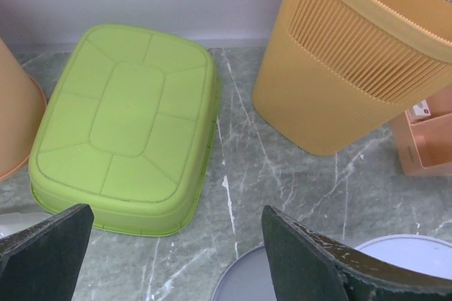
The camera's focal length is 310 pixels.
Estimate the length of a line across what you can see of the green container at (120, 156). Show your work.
True span: about 34.3 cm
Opposite edges: (100, 228), (155, 31)
Apparent span = sqrt((155 - 100)^2 + (228 - 31)^2) = 205 px
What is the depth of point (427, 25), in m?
0.46
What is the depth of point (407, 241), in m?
0.25
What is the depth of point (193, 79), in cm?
50.6
